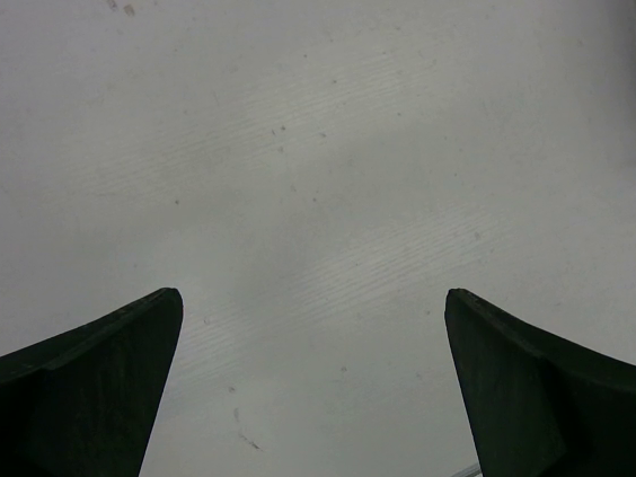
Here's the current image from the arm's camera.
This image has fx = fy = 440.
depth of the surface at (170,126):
313 mm.
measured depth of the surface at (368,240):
352 mm.
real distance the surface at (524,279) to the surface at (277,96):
262 mm.
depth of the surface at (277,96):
325 mm.
